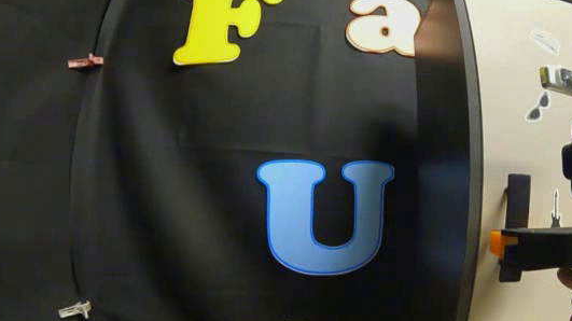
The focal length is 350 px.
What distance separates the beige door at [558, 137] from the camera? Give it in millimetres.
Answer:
That's 352 mm.
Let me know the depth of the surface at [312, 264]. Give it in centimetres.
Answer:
Somewhere near 80.4 cm.
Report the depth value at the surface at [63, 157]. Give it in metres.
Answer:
It's 0.742 m away.
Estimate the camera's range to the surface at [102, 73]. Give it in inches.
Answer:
Roughly 33.4 in.
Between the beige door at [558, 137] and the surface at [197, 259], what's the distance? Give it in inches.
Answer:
It comes to 31.4 in.
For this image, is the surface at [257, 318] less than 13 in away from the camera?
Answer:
No.
